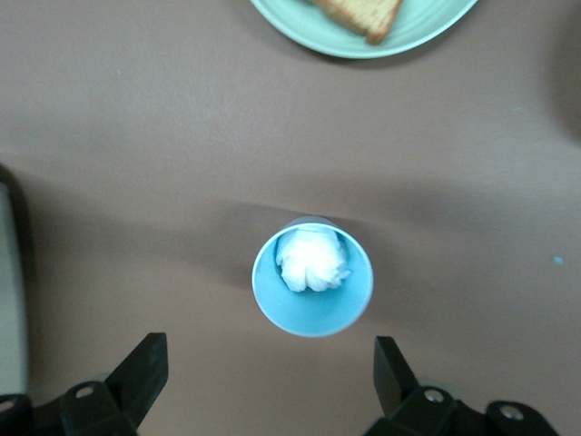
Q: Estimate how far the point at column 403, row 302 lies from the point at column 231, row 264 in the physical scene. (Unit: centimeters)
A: 15.6 cm
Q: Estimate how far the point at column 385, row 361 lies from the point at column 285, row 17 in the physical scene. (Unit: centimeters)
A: 24.7 cm
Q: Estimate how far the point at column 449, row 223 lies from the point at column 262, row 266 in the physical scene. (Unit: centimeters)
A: 16.3 cm
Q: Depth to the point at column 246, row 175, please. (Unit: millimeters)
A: 295 mm
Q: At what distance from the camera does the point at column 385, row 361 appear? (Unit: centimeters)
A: 13.0 cm
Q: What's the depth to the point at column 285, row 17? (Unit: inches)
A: 10.3 in
